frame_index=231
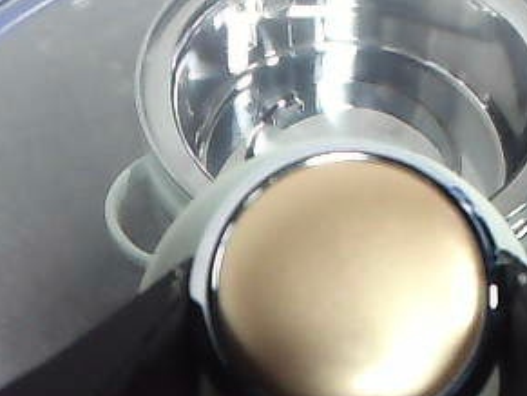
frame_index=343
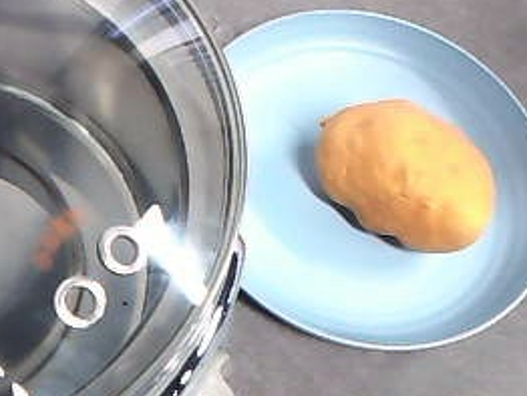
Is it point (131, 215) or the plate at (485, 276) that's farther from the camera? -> the plate at (485, 276)
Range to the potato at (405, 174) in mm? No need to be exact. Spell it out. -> four hundred forty-seven millimetres
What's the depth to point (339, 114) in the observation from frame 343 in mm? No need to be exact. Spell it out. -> four hundred seventy-two millimetres
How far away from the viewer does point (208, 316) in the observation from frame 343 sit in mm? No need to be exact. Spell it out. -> three hundred four millimetres
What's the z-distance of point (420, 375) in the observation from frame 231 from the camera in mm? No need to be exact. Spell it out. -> one hundred four millimetres
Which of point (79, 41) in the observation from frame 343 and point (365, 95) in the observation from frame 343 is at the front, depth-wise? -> point (79, 41) in the observation from frame 343
